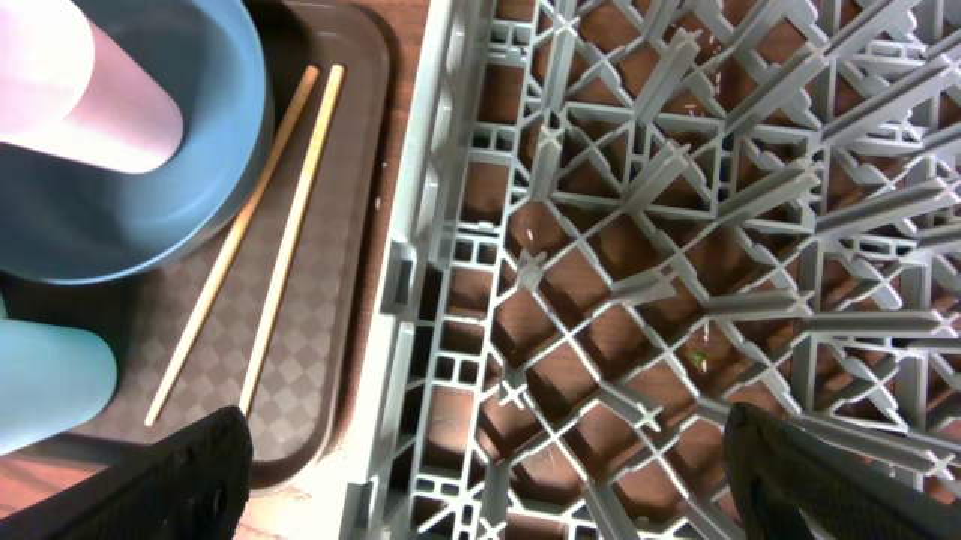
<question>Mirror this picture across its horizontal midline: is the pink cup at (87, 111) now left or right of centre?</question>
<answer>Left</answer>
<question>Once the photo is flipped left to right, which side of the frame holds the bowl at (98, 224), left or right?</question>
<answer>Right</answer>
